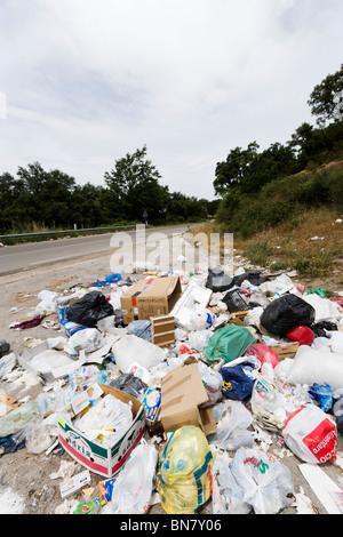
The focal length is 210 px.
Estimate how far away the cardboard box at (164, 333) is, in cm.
229.7
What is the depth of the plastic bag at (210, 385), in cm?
156.7
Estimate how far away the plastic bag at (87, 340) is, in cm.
217.2
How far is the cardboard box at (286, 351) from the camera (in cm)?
199.5
